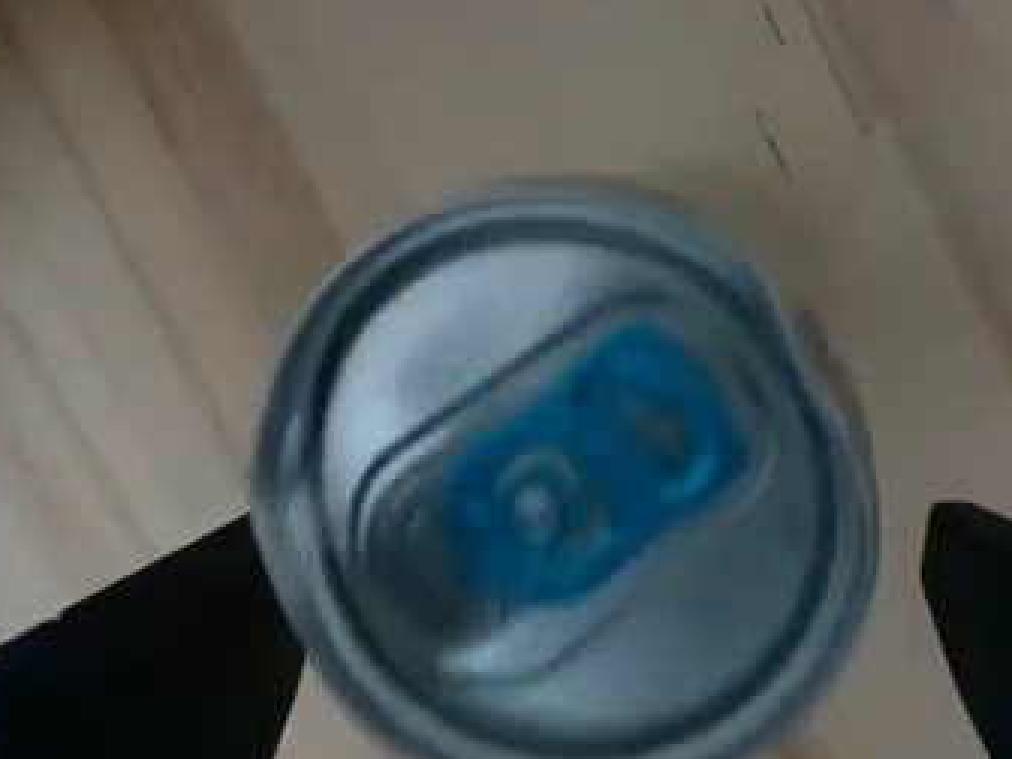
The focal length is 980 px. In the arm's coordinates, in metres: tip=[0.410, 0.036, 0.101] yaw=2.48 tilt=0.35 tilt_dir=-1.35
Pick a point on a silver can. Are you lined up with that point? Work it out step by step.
Silver can: pixel (561, 480)
Going straight down, the gripper lands at: (635, 549)
Gap right in the picture ≈ 0.000 m
Gap up in the picture ≈ 0.015 m
Picture right, in the arm's axes = (cos(yaw), sin(yaw)) = (cos(2.48), sin(2.48)) = (-0.789, 0.614)
Picture up, in the arm's axes = (-sin(yaw), cos(yaw)) = (-0.614, -0.789)
Move = gap right × picture right + gap up × picture up = 0.000 × (-0.789, 0.614) + 0.015 × (-0.614, -0.789) = (-0.009, -0.012) m
Target = tip + move = (0.410, 0.036) + (-0.009, -0.012) = (0.401, 0.024) m
Length of the move = √((-0.009)² + (-0.012)²) = 0.015 m
Lined up (within 0.02 m)? 0.015 < 0.02, so yes
